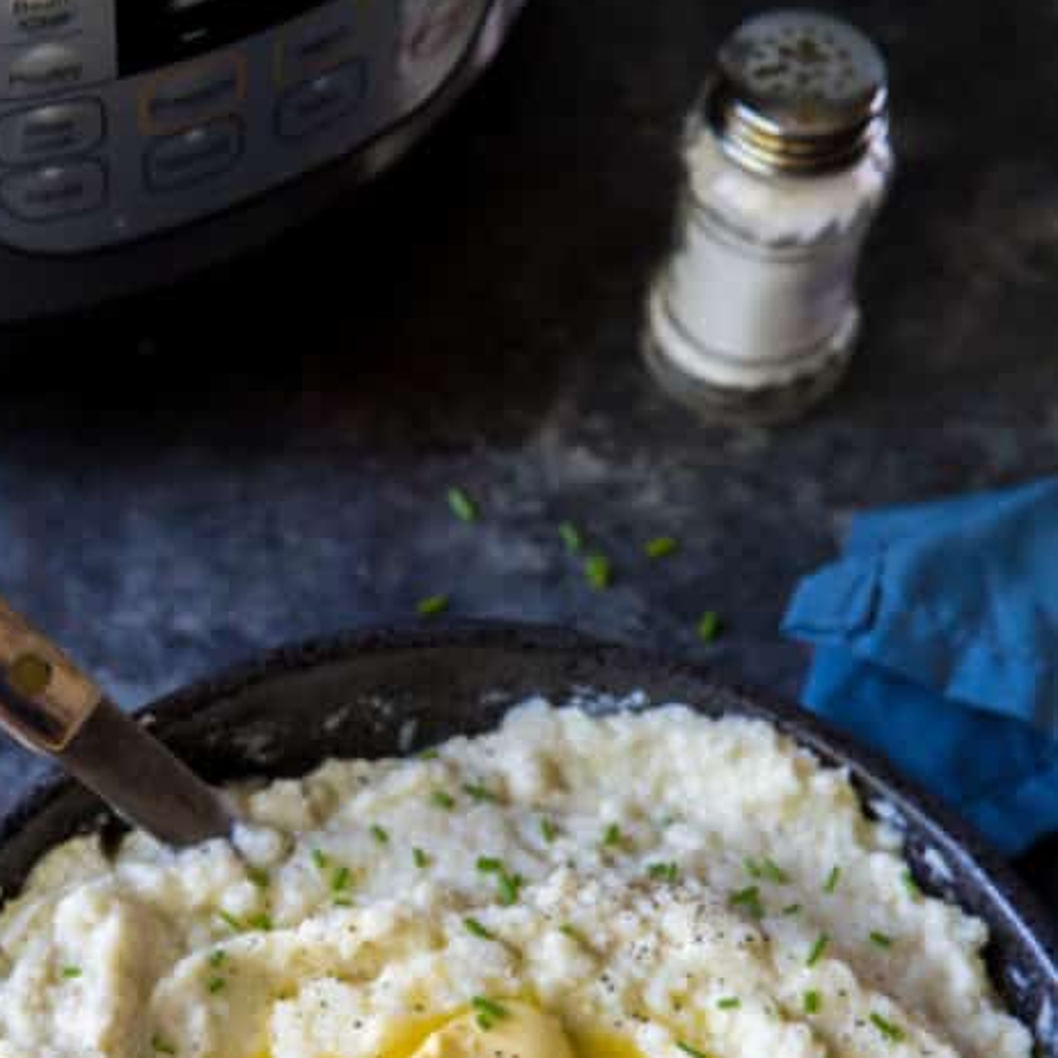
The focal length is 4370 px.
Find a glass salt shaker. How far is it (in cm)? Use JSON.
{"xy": [770, 220], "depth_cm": 89.3}
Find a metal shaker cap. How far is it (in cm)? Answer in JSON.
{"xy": [798, 92], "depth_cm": 88.3}
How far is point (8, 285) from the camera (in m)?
0.852
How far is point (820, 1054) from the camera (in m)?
0.774
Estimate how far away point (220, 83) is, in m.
0.827
